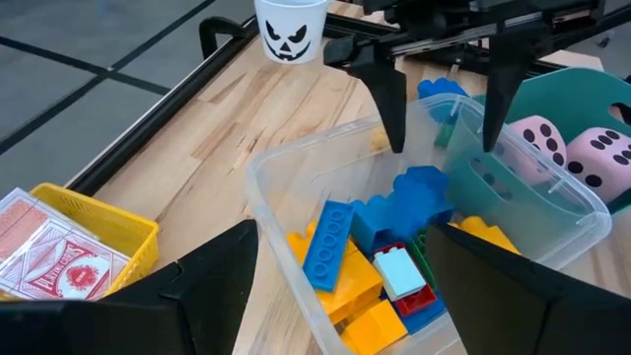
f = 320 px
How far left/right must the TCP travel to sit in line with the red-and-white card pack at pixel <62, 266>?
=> left: 242 millimeters
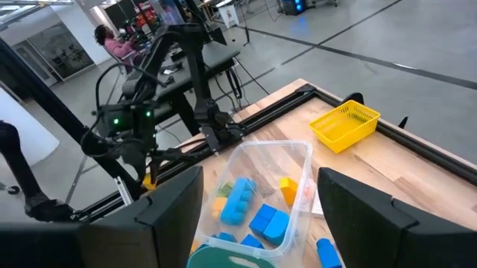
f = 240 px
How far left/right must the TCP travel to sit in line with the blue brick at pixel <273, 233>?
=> right: 62 millimeters
